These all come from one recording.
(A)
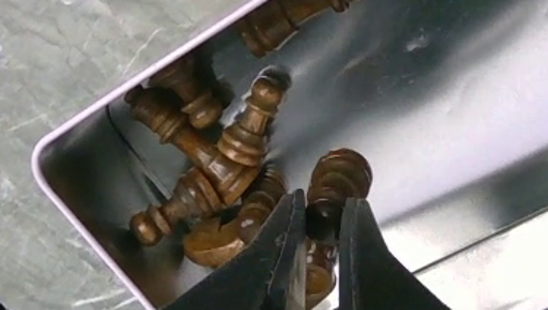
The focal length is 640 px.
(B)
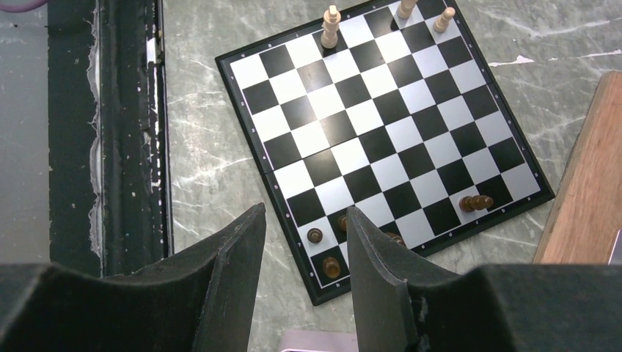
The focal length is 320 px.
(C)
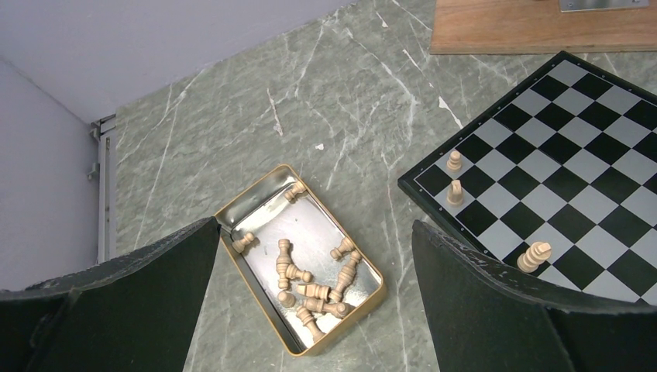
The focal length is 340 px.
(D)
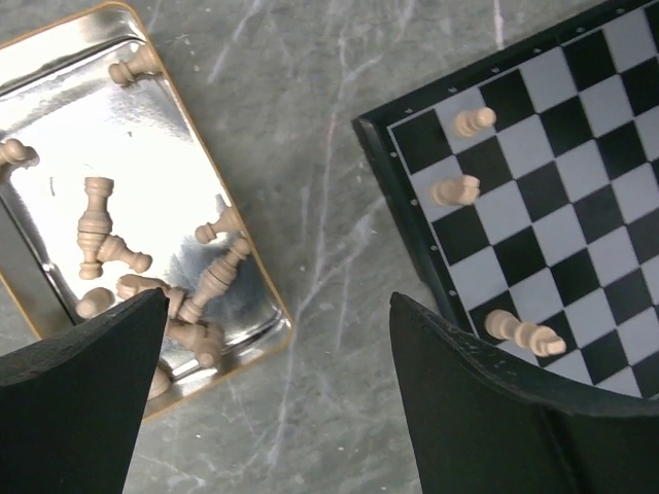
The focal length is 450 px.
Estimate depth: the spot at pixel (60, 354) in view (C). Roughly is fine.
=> 0.06 metres
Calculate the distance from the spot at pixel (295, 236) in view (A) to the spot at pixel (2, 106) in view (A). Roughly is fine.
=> 0.16 metres
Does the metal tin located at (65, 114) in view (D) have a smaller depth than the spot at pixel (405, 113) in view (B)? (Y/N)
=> Y
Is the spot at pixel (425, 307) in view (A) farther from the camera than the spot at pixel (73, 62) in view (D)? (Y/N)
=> N
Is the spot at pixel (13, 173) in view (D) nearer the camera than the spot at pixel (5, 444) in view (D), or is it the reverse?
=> the spot at pixel (5, 444) in view (D)
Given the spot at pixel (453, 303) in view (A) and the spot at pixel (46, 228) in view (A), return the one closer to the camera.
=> the spot at pixel (453, 303) in view (A)
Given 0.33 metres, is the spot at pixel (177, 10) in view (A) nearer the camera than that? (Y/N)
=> Y
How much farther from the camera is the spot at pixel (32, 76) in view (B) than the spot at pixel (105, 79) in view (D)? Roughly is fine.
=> 0.11 metres
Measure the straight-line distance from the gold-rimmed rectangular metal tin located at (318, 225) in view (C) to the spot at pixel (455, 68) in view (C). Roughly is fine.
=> 0.30 metres
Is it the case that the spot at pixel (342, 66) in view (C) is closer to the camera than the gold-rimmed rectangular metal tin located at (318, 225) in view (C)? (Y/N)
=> N
